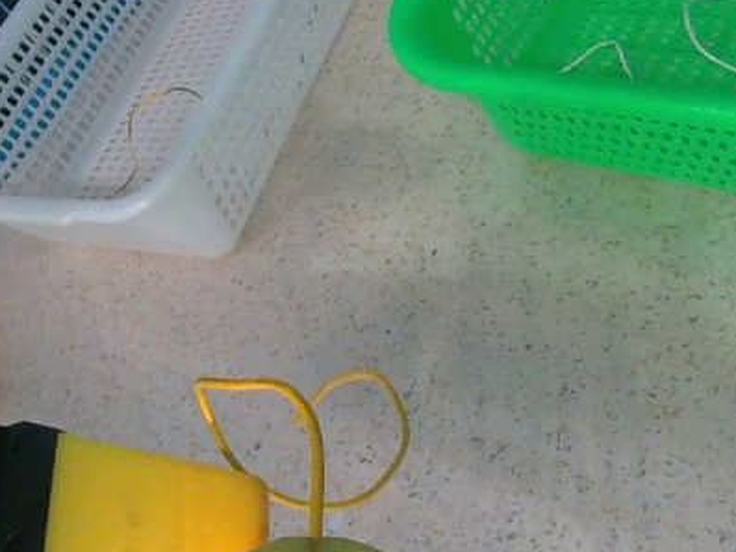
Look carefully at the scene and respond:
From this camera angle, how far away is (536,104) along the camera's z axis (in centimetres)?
31.3

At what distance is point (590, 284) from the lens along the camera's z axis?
1.175 ft

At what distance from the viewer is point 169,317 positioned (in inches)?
17.96

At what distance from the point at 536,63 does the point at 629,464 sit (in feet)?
0.785

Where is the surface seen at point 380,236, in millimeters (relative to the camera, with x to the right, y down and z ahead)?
(7, -23, 425)

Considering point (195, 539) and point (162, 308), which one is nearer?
point (195, 539)

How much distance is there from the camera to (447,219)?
0.413 m

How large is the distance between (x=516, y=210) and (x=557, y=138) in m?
0.047

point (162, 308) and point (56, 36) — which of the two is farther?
point (56, 36)

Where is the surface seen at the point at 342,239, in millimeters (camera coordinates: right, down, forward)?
(-16, -21, 435)

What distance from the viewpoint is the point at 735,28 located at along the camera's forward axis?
401mm

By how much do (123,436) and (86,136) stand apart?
0.278 metres

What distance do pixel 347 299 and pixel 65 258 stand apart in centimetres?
25.0

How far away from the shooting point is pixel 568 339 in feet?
1.140

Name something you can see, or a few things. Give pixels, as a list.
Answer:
- yellow cable (308, 421)

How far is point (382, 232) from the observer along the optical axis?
1.396 feet

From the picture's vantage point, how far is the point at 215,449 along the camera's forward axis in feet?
1.277

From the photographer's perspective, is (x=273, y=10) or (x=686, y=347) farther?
(x=273, y=10)
